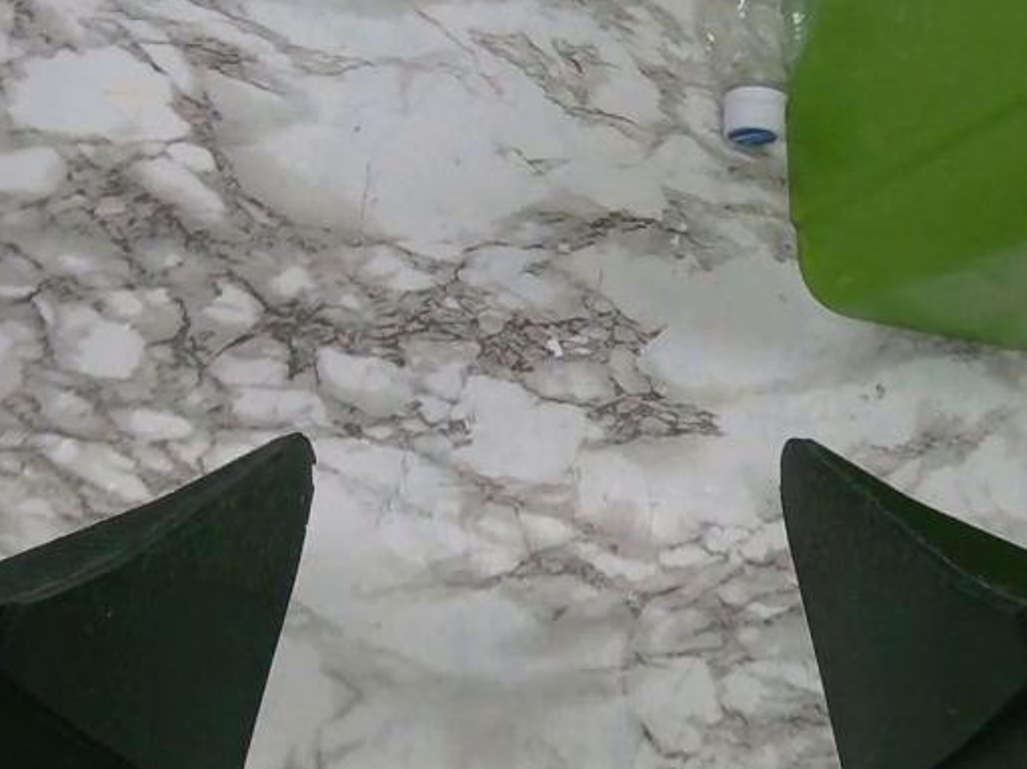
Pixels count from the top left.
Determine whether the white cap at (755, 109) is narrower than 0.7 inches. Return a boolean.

False

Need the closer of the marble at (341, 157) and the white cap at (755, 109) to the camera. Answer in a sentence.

Of the white cap at (755, 109) and the marble at (341, 157), the one nearer the lens is the marble.

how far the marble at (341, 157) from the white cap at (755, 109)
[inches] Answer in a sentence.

A string stretched from the marble at (341, 157) to the white cap at (755, 109) would measure 7.9 inches.

